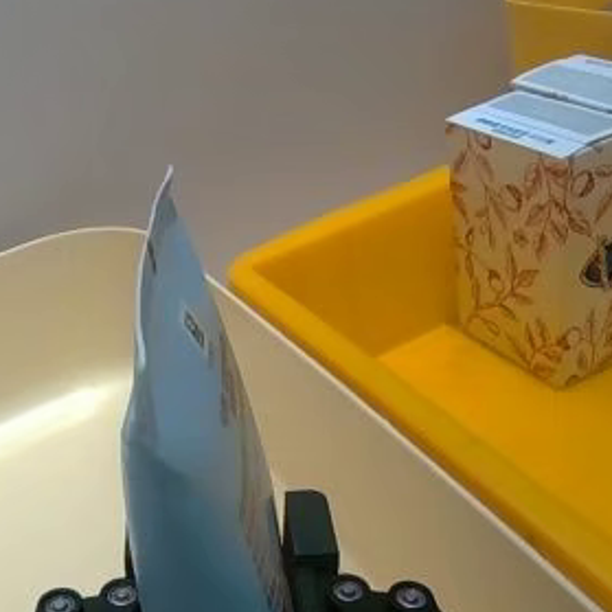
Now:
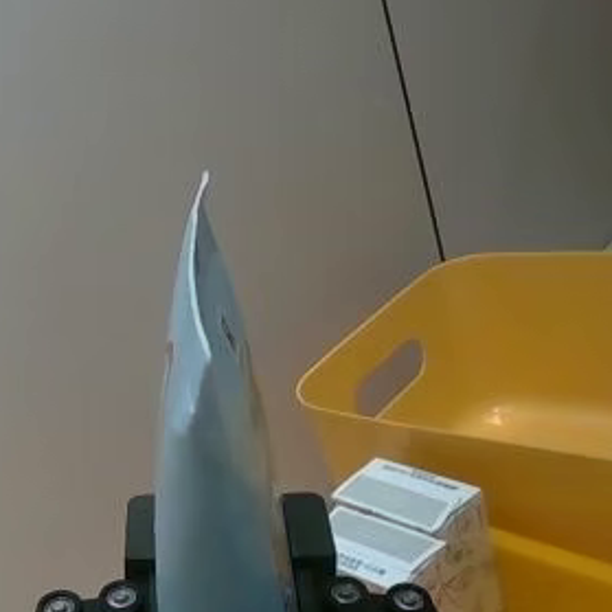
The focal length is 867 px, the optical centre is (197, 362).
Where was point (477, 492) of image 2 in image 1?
out of view
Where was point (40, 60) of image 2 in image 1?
out of view
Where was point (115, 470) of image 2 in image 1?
[269, 36]
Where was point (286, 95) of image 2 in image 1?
out of view
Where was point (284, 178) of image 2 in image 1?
out of view
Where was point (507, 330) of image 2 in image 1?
out of view
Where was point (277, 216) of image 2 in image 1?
out of view
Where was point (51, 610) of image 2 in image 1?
on the gripper
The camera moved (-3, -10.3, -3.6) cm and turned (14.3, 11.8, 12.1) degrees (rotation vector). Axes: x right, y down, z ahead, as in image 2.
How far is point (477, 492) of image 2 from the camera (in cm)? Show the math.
Match in image 1: out of view, so can't triangulate
Depth by eye: about 38.5 cm
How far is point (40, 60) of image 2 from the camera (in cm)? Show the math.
Match in image 1: out of view, so can't triangulate
Depth by eye: about 40.9 cm
